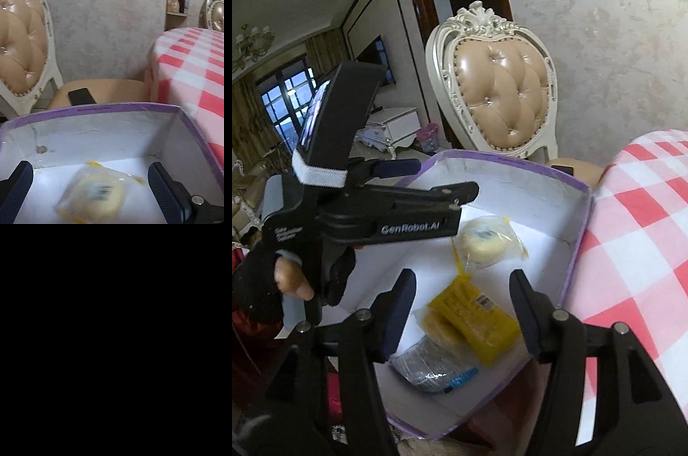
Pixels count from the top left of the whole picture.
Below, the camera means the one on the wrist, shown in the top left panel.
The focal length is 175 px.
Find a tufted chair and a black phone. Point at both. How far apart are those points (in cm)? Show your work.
Tufted chair: pixel (5, 40), depth ≈ 40.1 cm
Black phone: pixel (81, 96), depth ≈ 63.8 cm
Offset in the image plane ≈ 23.8 cm
Depth offset = 63.8 - 40.1 = 23.7 cm
Total distance = √(offset in the image plane² + depth offset²) = √(23.8² + 23.7²) = 33.6 cm
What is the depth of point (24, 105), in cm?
53.2
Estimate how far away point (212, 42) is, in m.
0.500
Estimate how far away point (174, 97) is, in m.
0.249
